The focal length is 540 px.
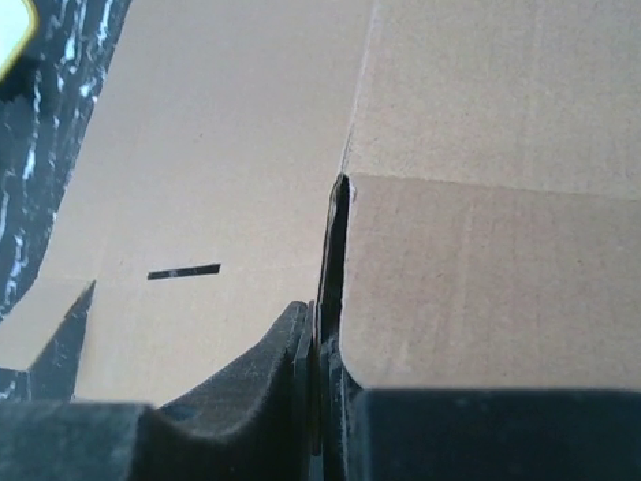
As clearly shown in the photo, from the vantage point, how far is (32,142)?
1.640 feet

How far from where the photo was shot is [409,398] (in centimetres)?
3.9

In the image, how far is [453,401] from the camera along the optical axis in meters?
0.039

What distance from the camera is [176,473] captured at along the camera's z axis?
0.042 metres

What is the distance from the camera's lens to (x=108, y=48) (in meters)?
0.439

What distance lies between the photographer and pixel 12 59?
48.1 centimetres

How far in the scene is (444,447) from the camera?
0.121 ft

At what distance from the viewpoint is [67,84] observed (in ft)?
1.545

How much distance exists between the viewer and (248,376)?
9.6cm
